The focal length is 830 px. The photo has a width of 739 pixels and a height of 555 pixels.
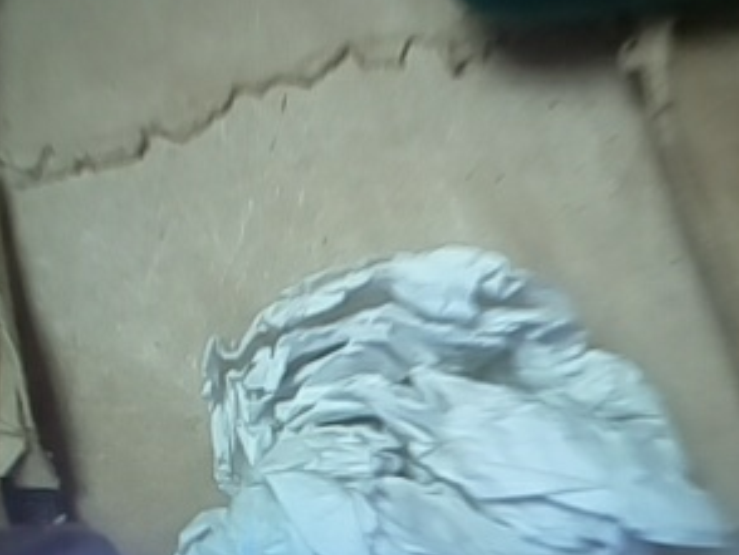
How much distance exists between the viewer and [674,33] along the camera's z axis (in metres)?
0.12

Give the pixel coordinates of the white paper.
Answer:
(418, 483)

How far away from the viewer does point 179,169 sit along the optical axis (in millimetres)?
133

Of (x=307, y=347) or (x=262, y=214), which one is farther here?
(x=262, y=214)

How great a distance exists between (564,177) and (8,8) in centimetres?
9.7

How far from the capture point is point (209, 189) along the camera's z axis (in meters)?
0.13

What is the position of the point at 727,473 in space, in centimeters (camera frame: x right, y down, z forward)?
(5.1, 2.8, 11.5)

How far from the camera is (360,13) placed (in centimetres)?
13.6

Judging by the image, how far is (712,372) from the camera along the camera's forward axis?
0.389 ft

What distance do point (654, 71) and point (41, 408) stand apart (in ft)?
0.34

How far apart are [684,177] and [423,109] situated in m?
0.04

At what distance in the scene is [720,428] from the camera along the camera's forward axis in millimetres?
117

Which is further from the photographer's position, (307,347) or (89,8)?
(89,8)

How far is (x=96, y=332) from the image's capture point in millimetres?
128

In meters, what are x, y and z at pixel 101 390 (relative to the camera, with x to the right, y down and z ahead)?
(-0.040, 0.017, 0.126)

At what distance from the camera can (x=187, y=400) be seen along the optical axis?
125 millimetres

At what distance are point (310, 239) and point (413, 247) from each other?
0.02m
